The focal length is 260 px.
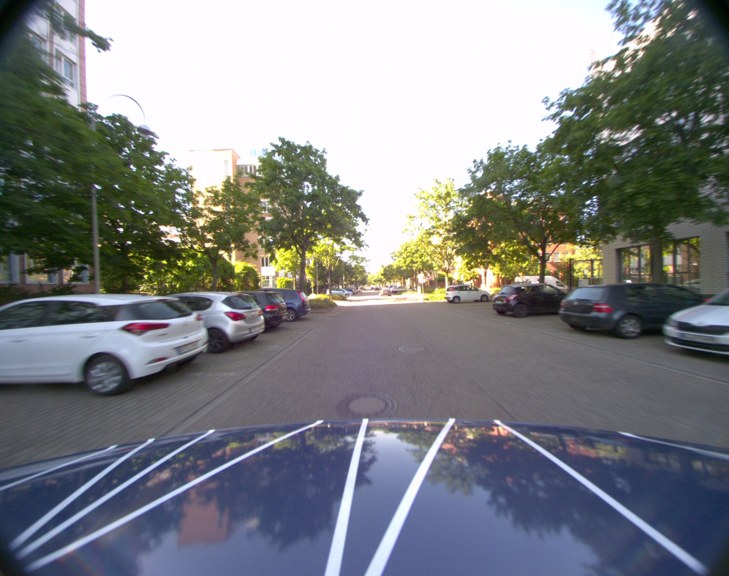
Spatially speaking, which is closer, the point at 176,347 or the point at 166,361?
the point at 166,361

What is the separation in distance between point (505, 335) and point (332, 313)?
35.5ft

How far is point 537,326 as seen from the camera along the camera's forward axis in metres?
10.0

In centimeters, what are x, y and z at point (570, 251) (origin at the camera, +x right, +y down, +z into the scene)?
(3974, -757, 4975)

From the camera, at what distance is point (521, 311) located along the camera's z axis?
36.5 feet

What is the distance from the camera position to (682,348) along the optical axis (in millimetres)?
4941

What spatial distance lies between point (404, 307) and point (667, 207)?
591 inches

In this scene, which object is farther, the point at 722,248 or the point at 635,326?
the point at 722,248

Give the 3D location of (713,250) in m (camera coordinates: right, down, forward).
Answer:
(17.88, -2.06, 13.15)

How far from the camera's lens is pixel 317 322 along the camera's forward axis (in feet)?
41.7

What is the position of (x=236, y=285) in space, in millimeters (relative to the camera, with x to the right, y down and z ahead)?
(-16964, -727, 33467)

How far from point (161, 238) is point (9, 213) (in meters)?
5.53

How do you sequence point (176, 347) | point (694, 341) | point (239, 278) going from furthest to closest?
point (239, 278) → point (694, 341) → point (176, 347)

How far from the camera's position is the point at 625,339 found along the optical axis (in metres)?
6.49

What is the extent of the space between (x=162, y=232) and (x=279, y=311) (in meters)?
12.3

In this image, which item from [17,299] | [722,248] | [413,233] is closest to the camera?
[17,299]

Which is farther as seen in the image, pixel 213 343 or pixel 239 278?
pixel 239 278

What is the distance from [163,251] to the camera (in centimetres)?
1431

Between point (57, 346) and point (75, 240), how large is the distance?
9.53 m

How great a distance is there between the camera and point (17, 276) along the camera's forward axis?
15.3 meters

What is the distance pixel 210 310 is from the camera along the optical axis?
623 centimetres

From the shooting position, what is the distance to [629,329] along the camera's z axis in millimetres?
6529

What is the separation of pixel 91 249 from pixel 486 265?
28498 mm
